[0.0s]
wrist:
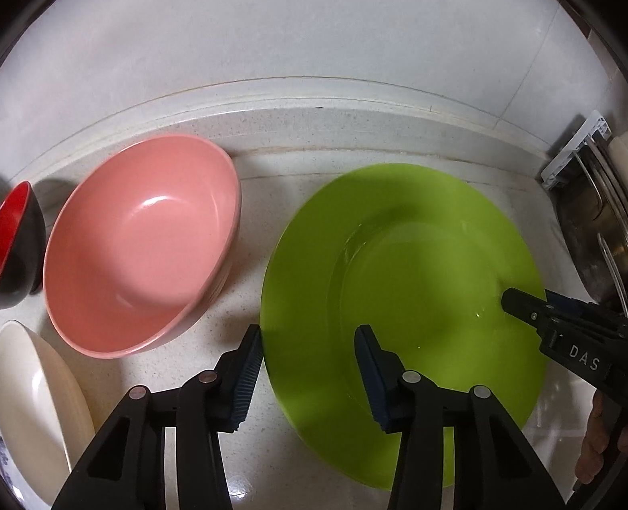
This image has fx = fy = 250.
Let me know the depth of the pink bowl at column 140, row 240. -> Roughly 13.3 centimeters.
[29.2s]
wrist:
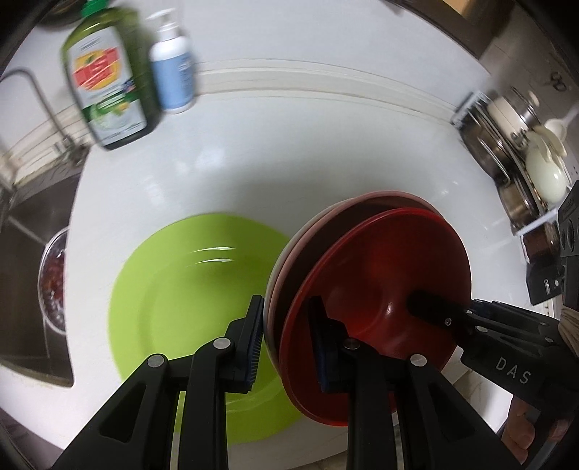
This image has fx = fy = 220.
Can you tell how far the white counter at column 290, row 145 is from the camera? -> The depth is 29.3 centimeters.
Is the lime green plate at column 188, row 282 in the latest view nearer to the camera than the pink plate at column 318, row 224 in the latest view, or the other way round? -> Going with the pink plate.
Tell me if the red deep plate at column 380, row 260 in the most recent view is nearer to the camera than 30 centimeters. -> yes
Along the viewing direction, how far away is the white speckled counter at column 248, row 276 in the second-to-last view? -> The camera is 14.3 centimeters from the white speckled counter at column 248, row 276 in the second-to-last view.
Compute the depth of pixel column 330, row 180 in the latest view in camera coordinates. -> The depth is 28.1 centimeters.
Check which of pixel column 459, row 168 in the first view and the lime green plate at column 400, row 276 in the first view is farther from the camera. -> Pixel column 459, row 168 in the first view, it's more distant.
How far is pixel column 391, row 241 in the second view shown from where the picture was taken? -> The depth is 12.9 centimeters.
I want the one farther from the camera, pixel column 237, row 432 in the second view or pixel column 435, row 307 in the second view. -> Pixel column 237, row 432 in the second view sits farther back.
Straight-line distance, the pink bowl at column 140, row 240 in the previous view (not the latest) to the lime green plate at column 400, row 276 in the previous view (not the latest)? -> Estimated: 17.0 centimeters.
